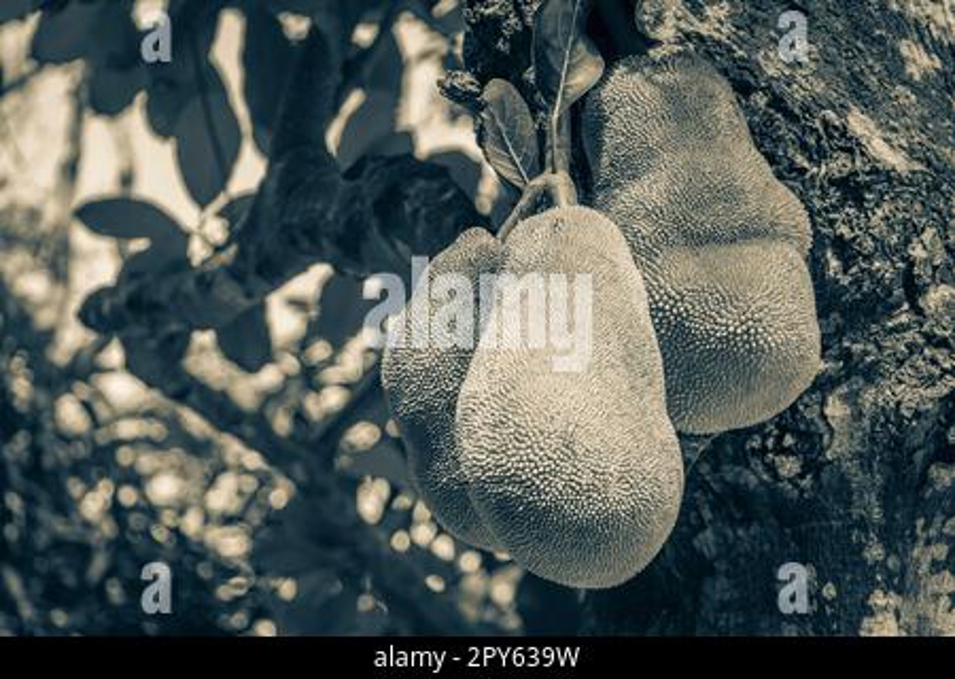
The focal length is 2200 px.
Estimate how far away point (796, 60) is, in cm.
199.3
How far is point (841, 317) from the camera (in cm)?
195.8
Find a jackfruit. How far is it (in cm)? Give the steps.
Position in the image: (571, 416)
Edge pixels: (559, 209), (580, 586)
Span in pixels = √((580 - 559)² + (586 - 209)²) = 378 px
Actual span ≈ 28.9 cm
Depth = focal length · actual span / span in pixels = 2200 · 28.9 / 378 = 168.2 cm
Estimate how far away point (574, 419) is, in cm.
165.4
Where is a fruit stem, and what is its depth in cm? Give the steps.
Position in the image: (535, 194)
Edge pixels: (497, 234), (571, 179)
Span in pixels = √((571 - 497)² + (234 - 179)²) = 92 px
Actual span ≈ 7.8 cm
Depth = focal length · actual span / span in pixels = 2200 · 7.8 / 92 = 186.5 cm
